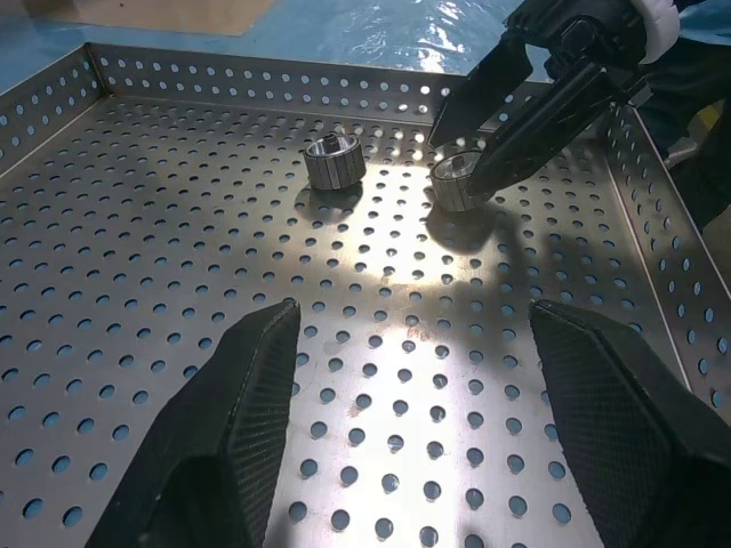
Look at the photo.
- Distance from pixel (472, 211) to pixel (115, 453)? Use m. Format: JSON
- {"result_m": 0.211}
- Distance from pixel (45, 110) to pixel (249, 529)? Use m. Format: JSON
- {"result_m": 0.350}
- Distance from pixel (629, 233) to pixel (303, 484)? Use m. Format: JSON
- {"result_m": 0.219}
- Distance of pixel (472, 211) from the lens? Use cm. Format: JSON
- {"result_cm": 26.3}
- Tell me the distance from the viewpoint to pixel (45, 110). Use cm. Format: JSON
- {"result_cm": 30.6}
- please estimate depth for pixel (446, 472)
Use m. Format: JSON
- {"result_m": 0.160}
